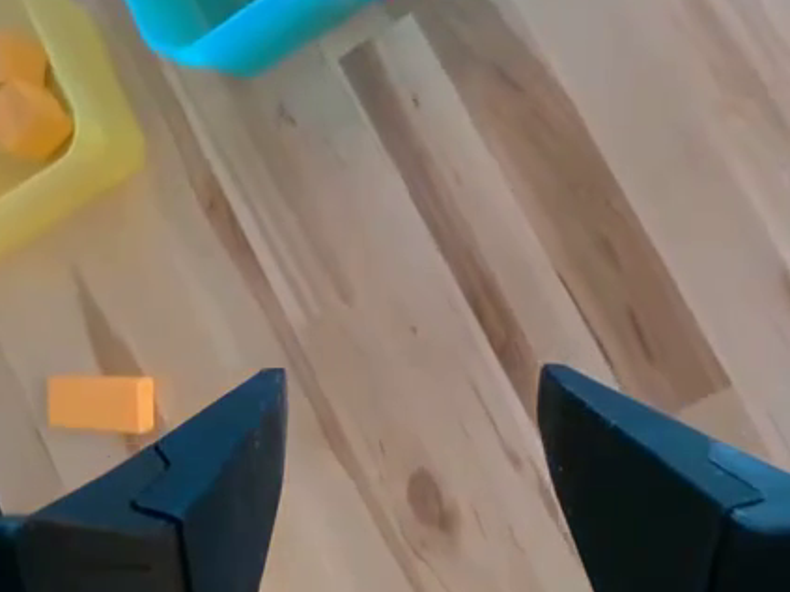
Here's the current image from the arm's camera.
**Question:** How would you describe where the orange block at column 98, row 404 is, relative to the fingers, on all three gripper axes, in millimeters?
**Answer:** left by 158 / down by 126 / forward by 200

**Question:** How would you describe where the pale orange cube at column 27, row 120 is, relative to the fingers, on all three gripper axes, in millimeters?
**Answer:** left by 193 / up by 25 / forward by 244

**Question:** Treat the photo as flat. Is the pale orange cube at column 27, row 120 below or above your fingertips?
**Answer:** above

